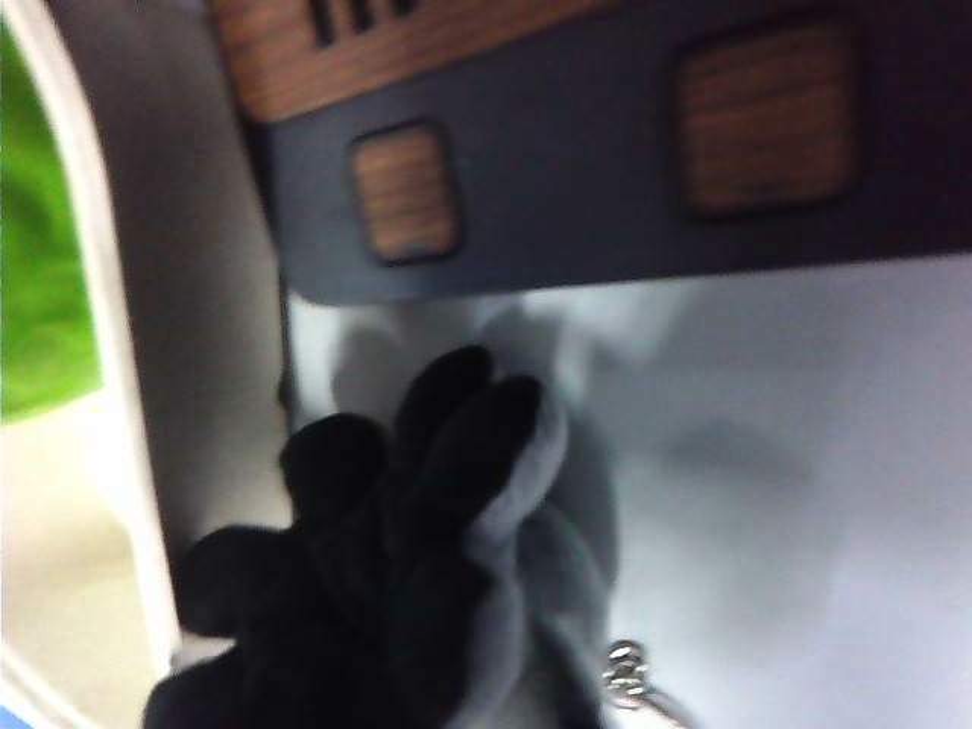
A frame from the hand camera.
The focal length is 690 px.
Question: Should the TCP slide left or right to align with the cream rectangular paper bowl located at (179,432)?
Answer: left

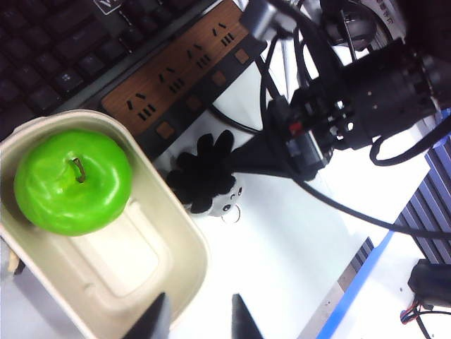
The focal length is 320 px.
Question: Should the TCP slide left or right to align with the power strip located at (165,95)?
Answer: left

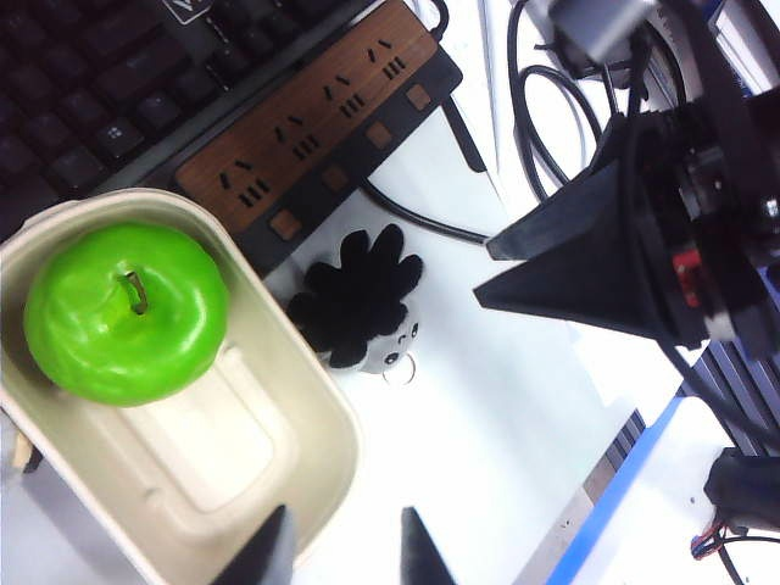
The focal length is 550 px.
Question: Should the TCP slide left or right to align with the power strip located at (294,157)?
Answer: left

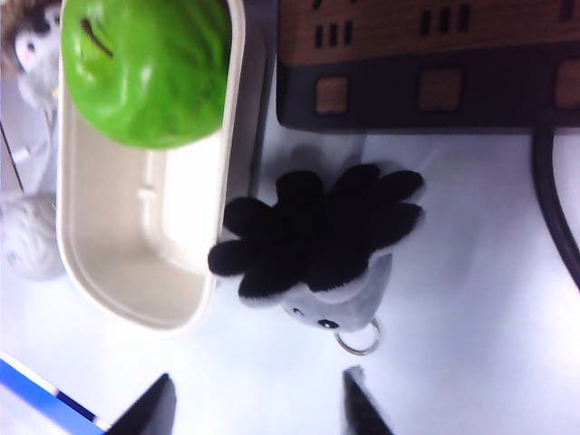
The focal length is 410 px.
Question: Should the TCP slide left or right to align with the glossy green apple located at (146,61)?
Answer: left

